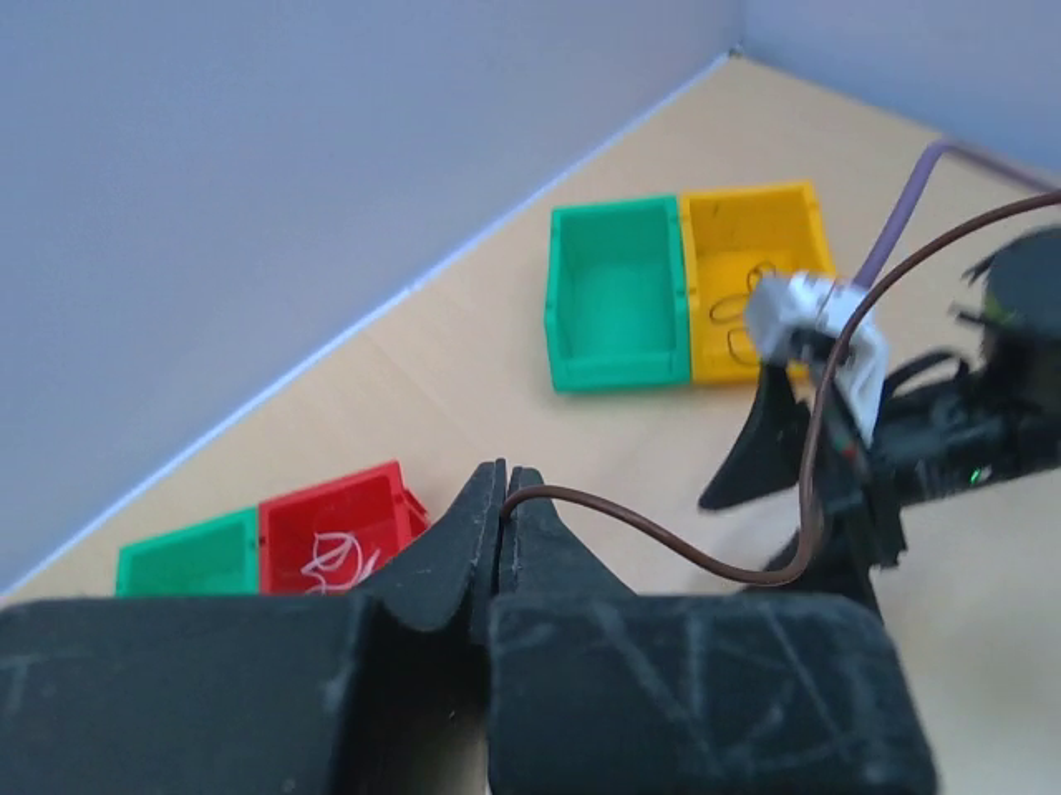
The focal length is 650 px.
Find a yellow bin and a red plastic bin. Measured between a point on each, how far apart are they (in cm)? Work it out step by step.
Yellow bin: pixel (746, 236), depth ≈ 63.1 cm
Red plastic bin: pixel (329, 534), depth ≈ 55.1 cm
Difference in the image plane ≈ 47.1 cm
Depth difference = 63.1 - 55.1 = 8.0 cm
Straight-line distance = √(difference in the image plane² + depth difference²) = √(47.1² + 8.0²) = 47.8 cm
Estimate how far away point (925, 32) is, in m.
0.67
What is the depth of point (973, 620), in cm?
44.4
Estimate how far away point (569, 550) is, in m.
0.09
